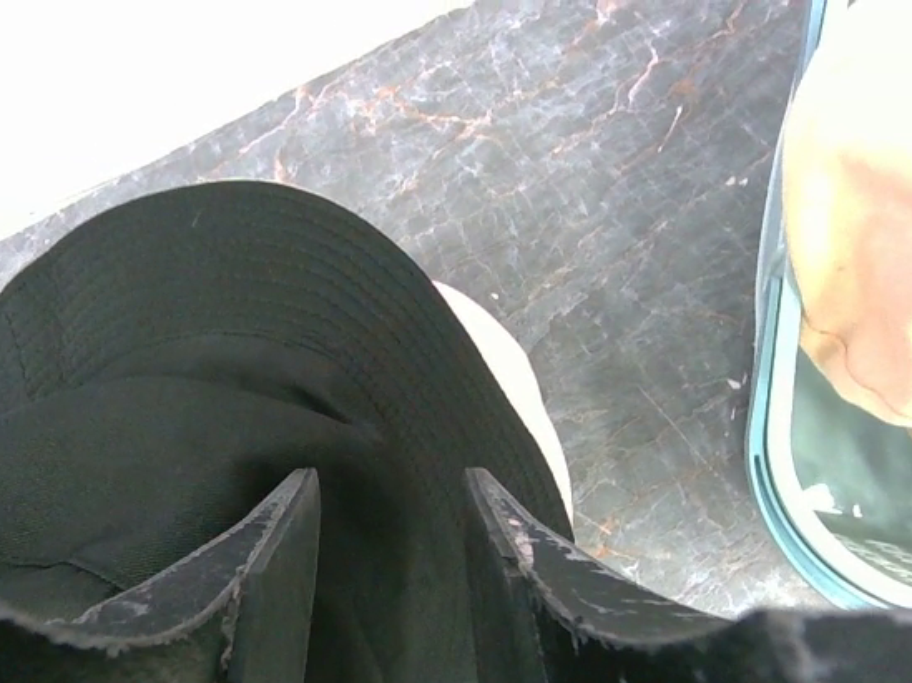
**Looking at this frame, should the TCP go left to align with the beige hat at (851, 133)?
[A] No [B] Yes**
[A] No

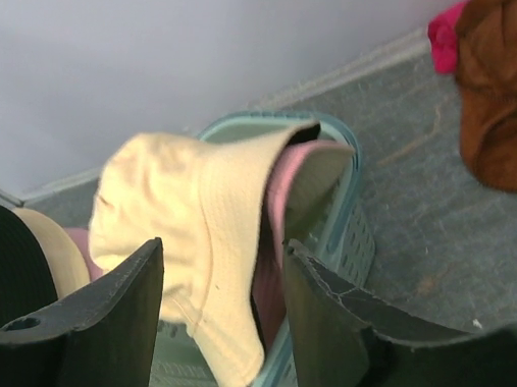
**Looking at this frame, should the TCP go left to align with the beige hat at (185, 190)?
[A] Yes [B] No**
[A] Yes

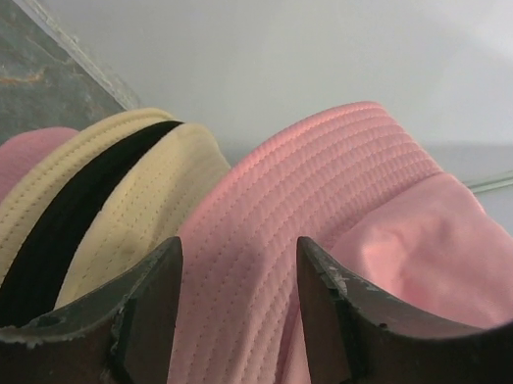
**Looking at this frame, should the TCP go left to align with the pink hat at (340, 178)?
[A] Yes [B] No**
[B] No

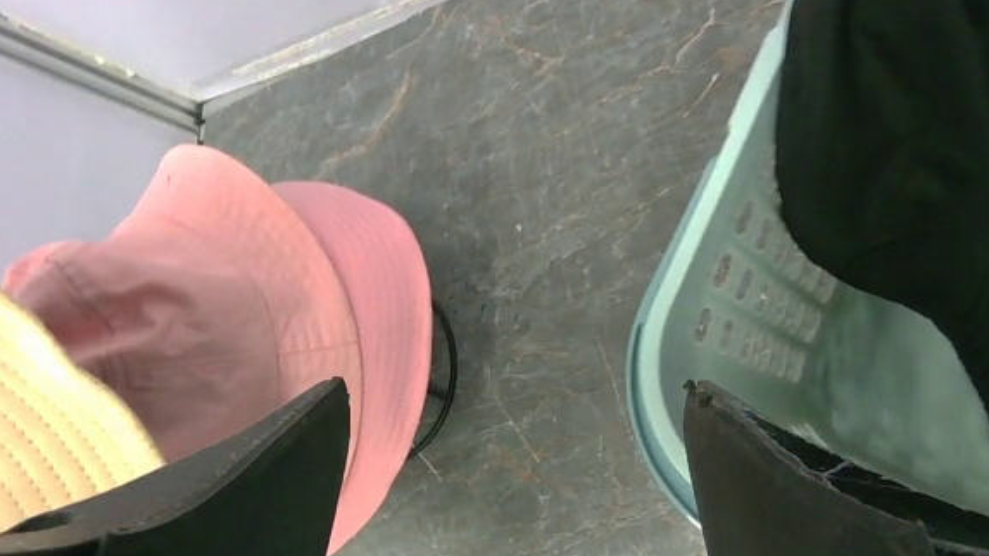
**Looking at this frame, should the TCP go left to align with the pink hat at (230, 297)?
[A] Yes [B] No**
[A] Yes

